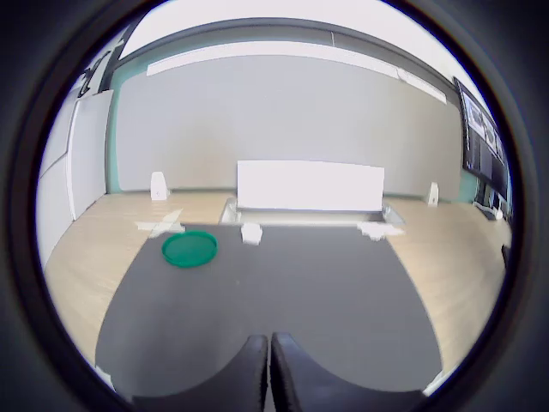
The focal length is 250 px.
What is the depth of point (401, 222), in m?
0.420
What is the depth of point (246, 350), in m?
0.062
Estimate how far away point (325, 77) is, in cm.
40.0
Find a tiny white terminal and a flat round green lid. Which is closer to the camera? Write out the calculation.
Tiny white terminal: at (250, 234), depth ≈ 36.3 cm
Flat round green lid: at (190, 249), depth ≈ 32.5 cm
Compare the depths: 32.5 < 36.3
Answer: flat round green lid
